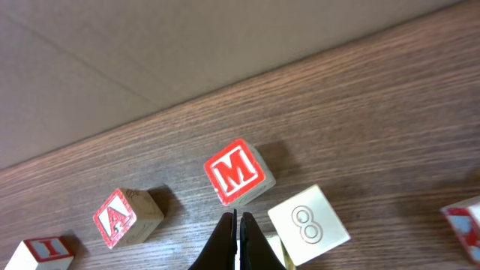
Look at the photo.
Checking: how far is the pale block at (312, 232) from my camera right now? It's 12.0 centimetres away.
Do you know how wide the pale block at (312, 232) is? About 3.0 centimetres.
